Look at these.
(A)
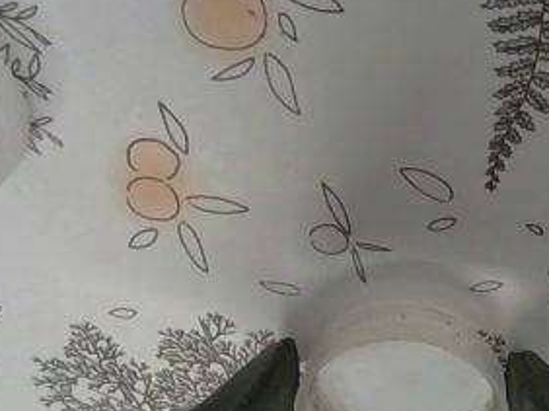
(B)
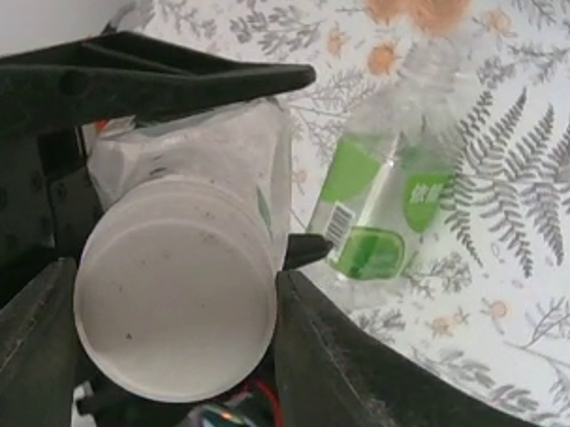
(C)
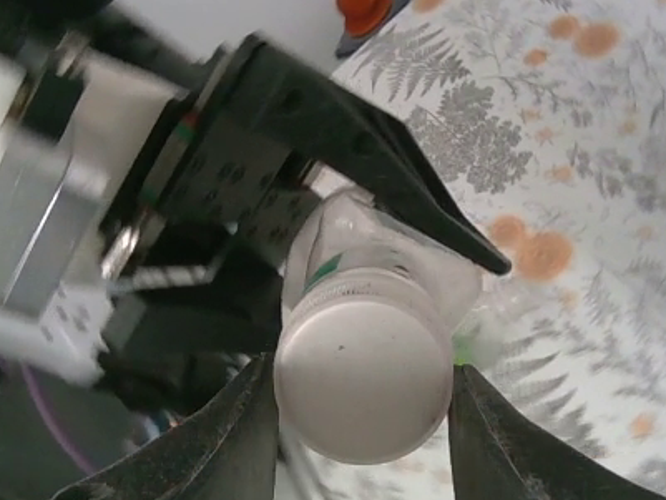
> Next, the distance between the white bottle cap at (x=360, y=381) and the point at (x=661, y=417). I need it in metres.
~0.357 metres
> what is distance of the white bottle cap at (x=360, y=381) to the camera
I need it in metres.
~0.137 metres
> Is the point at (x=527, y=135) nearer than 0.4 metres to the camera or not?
no
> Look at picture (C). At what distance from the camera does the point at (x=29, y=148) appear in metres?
~0.142 metres
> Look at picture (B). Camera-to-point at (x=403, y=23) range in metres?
~0.478 metres
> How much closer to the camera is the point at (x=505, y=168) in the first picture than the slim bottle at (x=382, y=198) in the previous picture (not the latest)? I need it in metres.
0.309 metres
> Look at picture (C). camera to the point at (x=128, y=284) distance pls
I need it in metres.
~0.217 metres
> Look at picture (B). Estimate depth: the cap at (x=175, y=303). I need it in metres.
~0.143 metres
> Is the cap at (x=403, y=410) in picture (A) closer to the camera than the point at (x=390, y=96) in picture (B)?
yes
